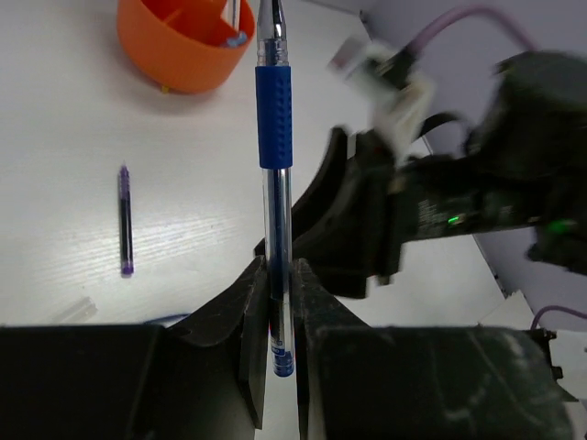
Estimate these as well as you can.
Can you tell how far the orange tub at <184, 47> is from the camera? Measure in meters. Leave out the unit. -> 0.380
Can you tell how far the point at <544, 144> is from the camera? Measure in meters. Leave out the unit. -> 0.194
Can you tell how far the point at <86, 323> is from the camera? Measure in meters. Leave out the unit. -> 0.311
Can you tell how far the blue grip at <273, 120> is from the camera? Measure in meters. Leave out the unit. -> 0.103
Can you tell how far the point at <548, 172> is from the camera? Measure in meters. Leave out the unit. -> 0.208
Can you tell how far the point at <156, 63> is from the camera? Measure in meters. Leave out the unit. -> 0.399
